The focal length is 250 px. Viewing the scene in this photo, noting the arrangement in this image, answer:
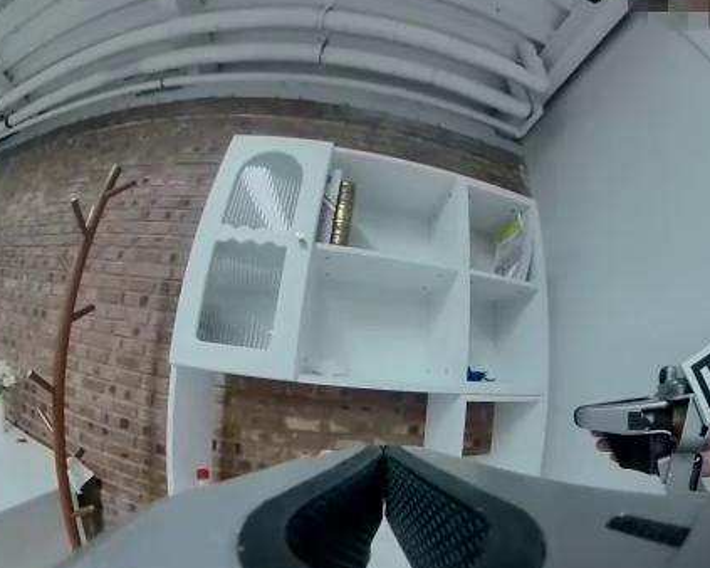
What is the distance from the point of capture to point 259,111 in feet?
3.812

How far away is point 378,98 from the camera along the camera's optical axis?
1.260m

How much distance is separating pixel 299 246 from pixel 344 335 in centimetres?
33.4

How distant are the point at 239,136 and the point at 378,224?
0.537 meters

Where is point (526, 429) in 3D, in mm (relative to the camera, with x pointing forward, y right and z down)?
(585, 518, 430)

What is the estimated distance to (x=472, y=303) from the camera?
0.870 m

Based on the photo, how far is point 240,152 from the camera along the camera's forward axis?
676 millimetres

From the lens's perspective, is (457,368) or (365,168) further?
(365,168)

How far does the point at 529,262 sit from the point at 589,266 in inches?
16.33

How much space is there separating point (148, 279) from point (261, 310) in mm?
677

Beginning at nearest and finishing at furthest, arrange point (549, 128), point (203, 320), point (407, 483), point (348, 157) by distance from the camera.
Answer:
point (407, 483) < point (203, 320) < point (348, 157) < point (549, 128)

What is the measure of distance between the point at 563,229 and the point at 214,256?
1.362 m

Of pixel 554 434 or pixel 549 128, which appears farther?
pixel 549 128

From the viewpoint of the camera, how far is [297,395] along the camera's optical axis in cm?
79.8

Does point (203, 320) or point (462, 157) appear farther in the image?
point (462, 157)

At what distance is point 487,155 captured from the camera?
124.3 centimetres

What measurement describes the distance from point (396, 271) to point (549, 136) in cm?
127.4

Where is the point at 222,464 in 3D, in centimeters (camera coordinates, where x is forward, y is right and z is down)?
(69.7, -47.8, 60.4)

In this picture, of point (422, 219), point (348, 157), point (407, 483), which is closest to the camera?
point (407, 483)

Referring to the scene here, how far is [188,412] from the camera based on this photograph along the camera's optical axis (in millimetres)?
538

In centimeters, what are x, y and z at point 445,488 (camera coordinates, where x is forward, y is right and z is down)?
(6.0, 2.8, 6.3)

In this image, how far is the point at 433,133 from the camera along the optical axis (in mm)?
1233

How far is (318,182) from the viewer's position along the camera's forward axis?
0.661 meters
